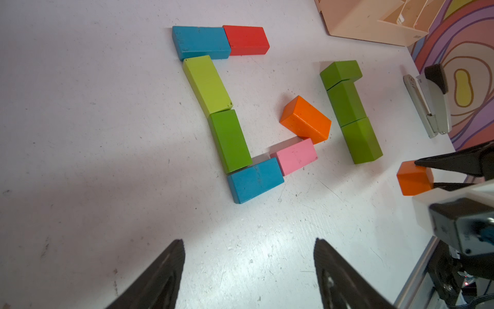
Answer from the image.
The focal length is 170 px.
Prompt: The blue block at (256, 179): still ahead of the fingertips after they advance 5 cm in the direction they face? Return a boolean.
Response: true

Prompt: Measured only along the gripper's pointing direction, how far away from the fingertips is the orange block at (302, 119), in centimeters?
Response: Something like 14.4 cm.

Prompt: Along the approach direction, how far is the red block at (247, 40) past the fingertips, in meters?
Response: Something like 0.195 m.

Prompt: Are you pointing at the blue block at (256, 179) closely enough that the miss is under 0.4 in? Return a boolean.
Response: false

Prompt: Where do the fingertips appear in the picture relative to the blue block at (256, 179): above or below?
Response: The fingertips appear below the blue block at (256, 179) in the picture.

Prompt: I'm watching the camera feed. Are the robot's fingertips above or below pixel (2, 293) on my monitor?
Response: The robot's fingertips appear above pixel (2, 293) in the photo.

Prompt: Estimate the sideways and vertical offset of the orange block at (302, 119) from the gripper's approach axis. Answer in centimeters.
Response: Move the gripper 6.7 cm to the right and 2.5 cm up.

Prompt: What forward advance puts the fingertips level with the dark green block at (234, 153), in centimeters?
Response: 9.8 cm.

